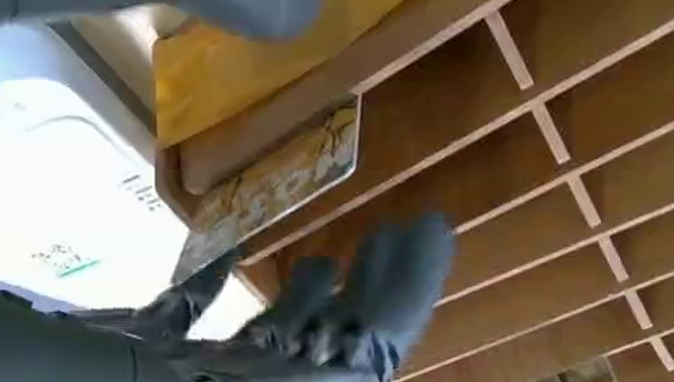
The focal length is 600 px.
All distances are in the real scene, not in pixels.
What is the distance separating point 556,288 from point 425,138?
0.239 feet

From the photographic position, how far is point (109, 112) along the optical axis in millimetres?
191

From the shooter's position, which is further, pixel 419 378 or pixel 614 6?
pixel 419 378

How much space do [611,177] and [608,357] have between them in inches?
2.66

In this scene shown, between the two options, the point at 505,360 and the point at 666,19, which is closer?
the point at 666,19

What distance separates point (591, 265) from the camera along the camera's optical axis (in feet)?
0.618

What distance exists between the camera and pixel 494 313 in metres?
0.200

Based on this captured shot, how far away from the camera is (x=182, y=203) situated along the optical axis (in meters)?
0.169

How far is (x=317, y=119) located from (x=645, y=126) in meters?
0.084

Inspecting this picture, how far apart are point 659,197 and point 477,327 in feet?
0.232

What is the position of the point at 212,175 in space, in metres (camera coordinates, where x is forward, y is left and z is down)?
(0.163, 0.034, -0.004)

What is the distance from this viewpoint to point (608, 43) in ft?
0.467

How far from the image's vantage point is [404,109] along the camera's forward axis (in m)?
0.170

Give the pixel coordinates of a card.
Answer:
[279, 184]

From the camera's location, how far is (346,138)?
13.1 cm

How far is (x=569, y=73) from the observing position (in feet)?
0.472

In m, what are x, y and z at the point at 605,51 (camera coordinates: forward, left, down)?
(0.142, -0.063, -0.032)
